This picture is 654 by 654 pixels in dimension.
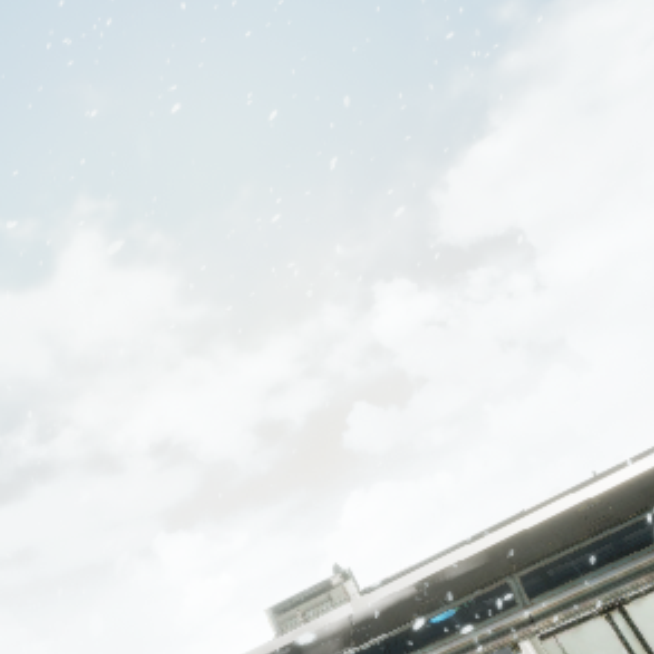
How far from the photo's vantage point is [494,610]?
19054 mm

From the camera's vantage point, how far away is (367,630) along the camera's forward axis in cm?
1519

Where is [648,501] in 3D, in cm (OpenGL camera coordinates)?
(556, -324, -1431)

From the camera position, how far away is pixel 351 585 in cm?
1892

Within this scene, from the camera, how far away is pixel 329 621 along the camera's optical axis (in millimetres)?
16270

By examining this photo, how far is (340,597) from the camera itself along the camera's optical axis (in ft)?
62.2

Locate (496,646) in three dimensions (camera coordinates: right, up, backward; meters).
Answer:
(2.64, -5.40, -12.60)

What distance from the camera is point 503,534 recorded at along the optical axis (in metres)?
15.7

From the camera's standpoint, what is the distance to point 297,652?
51.6 ft

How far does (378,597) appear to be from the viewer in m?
16.1

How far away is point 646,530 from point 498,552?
7.23 metres

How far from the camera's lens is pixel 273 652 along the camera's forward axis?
16.2m

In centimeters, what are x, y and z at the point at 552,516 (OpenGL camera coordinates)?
(423, -386, -1531)
